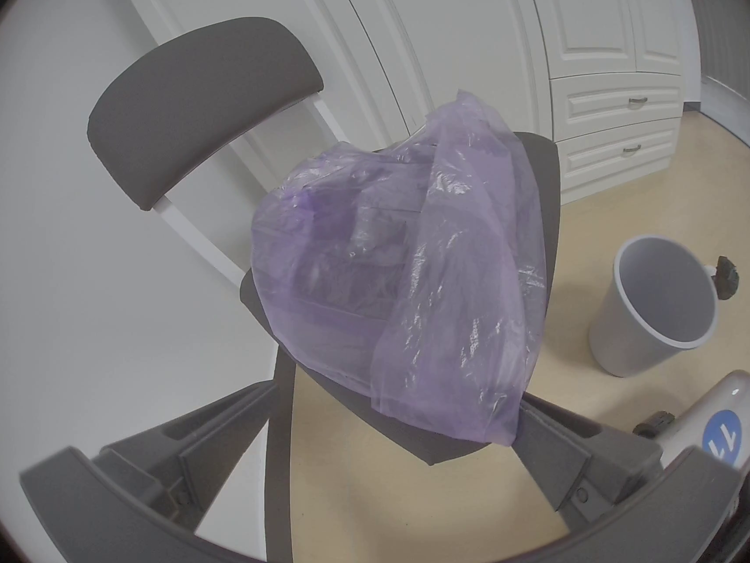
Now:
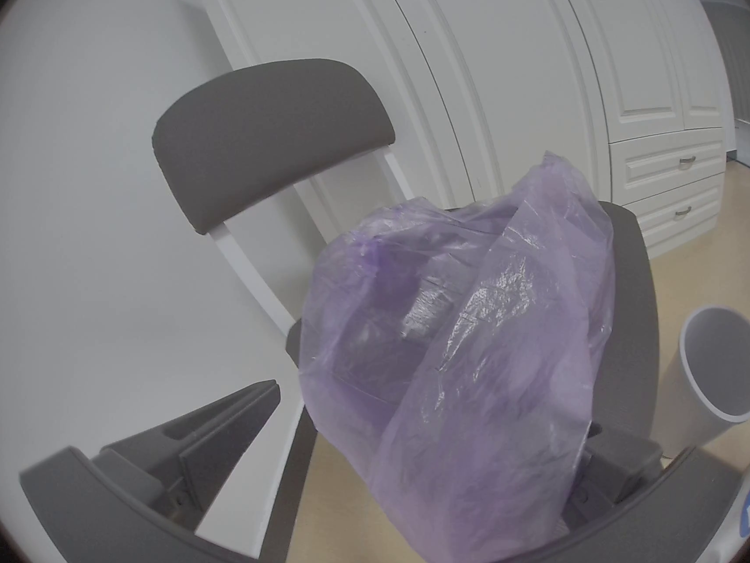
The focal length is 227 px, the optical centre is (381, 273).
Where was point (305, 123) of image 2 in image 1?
[227, 84]
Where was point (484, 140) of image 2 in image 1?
[415, 78]
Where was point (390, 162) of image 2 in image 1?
[320, 108]
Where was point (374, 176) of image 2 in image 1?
[306, 122]
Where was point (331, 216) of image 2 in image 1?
[270, 168]
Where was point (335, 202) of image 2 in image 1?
[272, 153]
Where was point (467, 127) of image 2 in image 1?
[397, 65]
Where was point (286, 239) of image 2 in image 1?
[231, 198]
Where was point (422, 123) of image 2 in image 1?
[350, 65]
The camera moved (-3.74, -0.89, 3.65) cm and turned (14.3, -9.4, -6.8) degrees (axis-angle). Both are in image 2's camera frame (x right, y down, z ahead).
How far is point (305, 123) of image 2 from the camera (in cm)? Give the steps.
In image 1: (227, 84)
Lens distortion: too large to triangulate
Estimated depth: about 29.2 cm
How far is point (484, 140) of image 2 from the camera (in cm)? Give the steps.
In image 1: (415, 78)
Lens distortion: too large to triangulate
Estimated depth: about 42.6 cm
